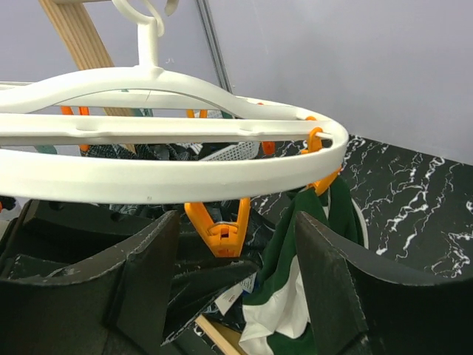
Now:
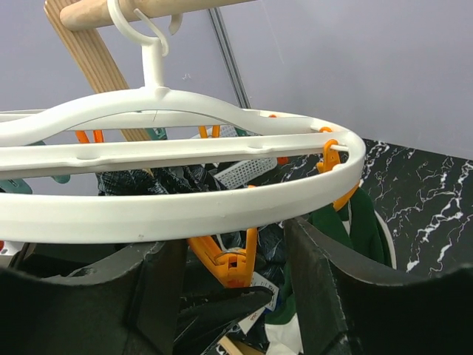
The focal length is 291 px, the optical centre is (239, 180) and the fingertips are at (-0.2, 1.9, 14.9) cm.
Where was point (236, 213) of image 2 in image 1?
[235, 182]
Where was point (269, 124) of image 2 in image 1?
[257, 111]
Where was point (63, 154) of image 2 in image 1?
[62, 124]
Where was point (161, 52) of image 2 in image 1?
[157, 33]
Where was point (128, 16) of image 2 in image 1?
out of view
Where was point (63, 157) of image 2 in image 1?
[63, 127]
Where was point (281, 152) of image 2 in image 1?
[270, 136]
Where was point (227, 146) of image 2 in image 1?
[220, 127]
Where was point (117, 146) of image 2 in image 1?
[116, 120]
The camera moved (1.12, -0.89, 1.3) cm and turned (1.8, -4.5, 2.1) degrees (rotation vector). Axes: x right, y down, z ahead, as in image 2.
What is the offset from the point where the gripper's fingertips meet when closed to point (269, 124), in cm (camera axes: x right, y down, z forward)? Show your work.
Same point in image 1: (257, 111)
Lens distortion: small
With the camera's turn undone = (257, 111) rotated by (-1.8, 4.5, -2.1) degrees = (278, 119)
Parallax in x = 278 - 269 = 9 px, too small to triangulate
Estimated depth ≈ 22.1 cm
Right of the camera = (x - centre x) * depth / focal length = (269 - 239) * 22.1 / 291 = 2.3 cm
Down from the camera = (y - centre y) * depth / focal length = (124 - 180) * 22.1 / 291 = -4.3 cm
Offset = (right, down, depth) - fingertips = (2.3, -4.3, 22.1) - (-0.2, 1.9, 14.9) = (2.5, -6.2, 7.2) cm
Is that point where the fingertips would close? no
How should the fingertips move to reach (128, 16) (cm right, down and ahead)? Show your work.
Same point in image 1: out of view, so can't triangulate
Estimated depth ≈ 22.6 cm
Right of the camera ≈ -8.7 cm
Down from the camera ≈ -12.9 cm
Offset = (right, down, depth) - fingertips = (-8.7, -12.9, 22.6) - (-0.2, 1.9, 14.9) = (-8.5, -14.8, 7.7) cm
Is that point where the fingertips would close? no
